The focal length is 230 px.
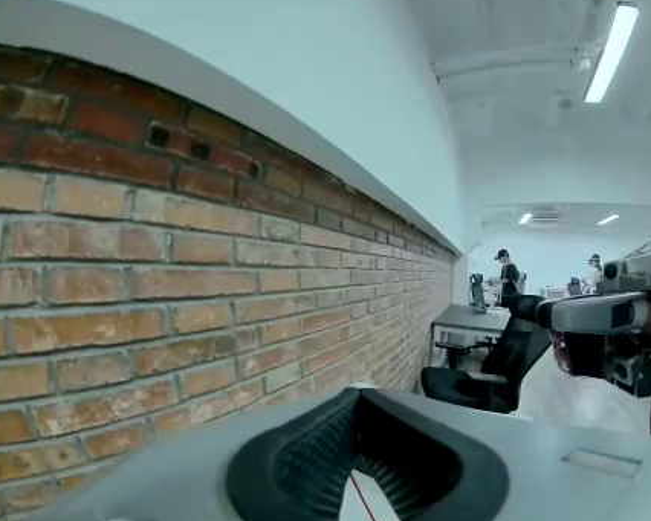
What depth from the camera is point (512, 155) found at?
7.412 ft

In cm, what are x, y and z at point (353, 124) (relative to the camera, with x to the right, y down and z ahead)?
(6.1, -32.6, 51.1)

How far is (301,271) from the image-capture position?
57.9 centimetres

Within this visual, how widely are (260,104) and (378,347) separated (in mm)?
922

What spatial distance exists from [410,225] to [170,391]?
4.163 ft

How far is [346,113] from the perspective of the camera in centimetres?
48.5

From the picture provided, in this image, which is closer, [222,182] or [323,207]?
[222,182]

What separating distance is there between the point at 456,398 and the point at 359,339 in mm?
781

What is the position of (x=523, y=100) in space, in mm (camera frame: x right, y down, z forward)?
(2071, -1821, 1717)

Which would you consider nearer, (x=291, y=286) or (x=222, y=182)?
(x=222, y=182)

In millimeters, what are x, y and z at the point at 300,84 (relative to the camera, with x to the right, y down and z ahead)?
(-51, -317, 368)

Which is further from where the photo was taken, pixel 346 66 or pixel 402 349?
pixel 402 349

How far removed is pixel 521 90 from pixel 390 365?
2.897 m

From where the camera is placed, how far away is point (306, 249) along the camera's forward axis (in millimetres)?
591

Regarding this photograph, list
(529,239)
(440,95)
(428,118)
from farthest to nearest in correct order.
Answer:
(529,239)
(440,95)
(428,118)

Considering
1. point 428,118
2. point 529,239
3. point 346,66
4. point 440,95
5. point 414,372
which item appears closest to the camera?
point 346,66

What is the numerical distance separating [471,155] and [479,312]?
6.710ft

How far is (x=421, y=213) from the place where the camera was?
0.946m

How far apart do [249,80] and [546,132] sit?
11.742 ft

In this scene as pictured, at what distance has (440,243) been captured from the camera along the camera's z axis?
1.876 m

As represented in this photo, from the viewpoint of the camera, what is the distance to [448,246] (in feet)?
6.494

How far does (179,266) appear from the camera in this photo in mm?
352

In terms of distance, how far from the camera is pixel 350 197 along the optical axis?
75.5 cm
